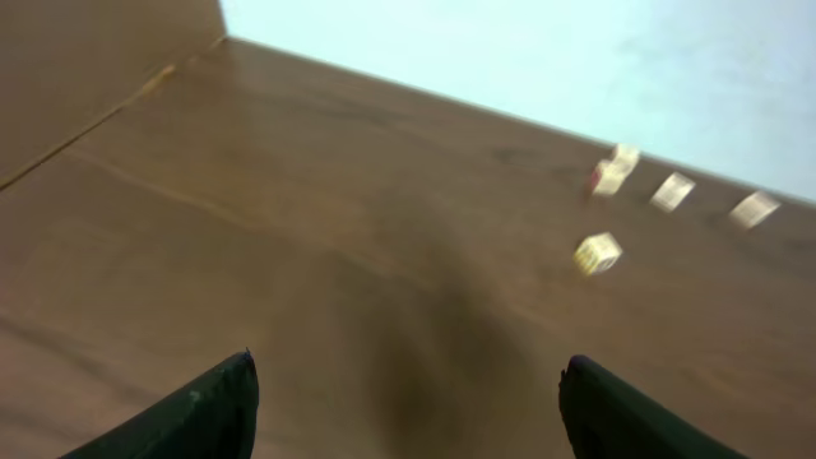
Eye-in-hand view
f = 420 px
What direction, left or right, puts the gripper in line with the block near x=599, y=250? Right, judging by the image.
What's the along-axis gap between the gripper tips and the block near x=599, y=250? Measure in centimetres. I'd say 33.3 centimetres.
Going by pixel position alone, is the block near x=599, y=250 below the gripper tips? No.
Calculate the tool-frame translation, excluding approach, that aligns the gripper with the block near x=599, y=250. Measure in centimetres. The gripper should go 21.0 centimetres to the right and 15.0 centimetres down.
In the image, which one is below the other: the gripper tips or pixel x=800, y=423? Pixel x=800, y=423 appears below the gripper tips in the image.
